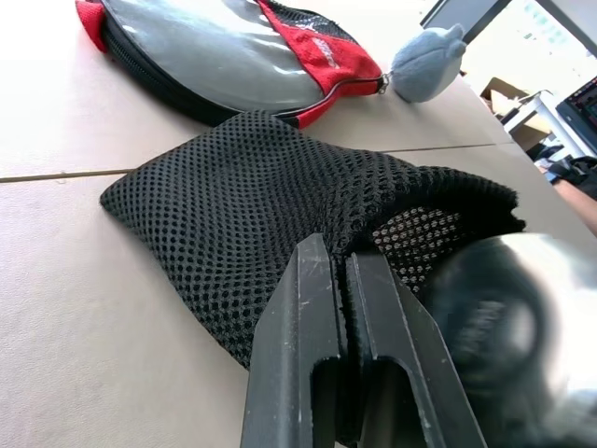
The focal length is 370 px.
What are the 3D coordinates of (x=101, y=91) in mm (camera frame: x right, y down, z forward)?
(-102, -68, 187)

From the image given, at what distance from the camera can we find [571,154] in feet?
3.04

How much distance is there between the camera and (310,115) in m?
0.26

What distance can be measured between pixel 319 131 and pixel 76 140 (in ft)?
0.55

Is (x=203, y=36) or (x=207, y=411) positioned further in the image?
(x=203, y=36)

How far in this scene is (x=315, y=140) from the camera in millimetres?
168

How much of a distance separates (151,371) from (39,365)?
0.03 meters

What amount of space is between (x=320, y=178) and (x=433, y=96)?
30.0 centimetres

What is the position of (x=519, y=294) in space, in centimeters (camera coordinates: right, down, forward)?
(5.3, 1.7, 8.7)

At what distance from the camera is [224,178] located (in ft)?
0.54

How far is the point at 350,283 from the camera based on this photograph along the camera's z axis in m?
0.07

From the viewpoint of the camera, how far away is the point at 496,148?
496 millimetres

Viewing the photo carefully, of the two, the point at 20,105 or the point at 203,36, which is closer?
the point at 20,105

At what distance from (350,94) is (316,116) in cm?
8.2

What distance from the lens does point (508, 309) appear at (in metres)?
0.09

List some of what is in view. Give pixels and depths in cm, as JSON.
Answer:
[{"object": "black drawstring pouch", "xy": [270, 225], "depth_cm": 14.4}]

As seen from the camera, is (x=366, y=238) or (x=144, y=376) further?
(x=144, y=376)

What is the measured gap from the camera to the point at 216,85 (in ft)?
0.70
